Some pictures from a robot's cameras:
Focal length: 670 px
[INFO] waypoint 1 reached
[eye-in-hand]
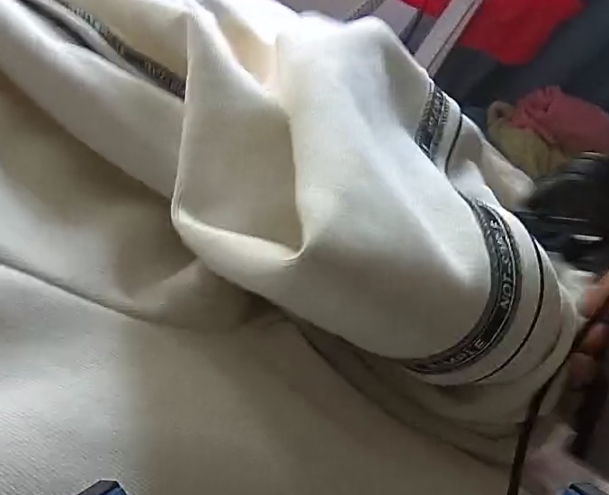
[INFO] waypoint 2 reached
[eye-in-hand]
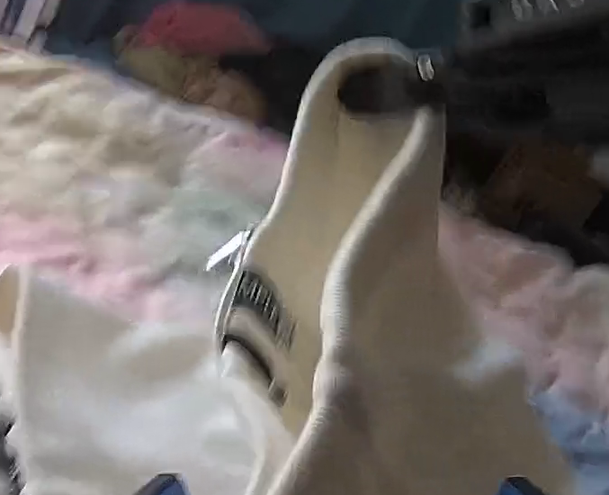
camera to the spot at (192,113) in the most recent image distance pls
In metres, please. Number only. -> 0.644
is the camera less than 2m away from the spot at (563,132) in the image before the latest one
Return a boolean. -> true
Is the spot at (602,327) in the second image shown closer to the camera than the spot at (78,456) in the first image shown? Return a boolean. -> false
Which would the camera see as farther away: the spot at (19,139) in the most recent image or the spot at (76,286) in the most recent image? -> spot at (19,139) in the most recent image
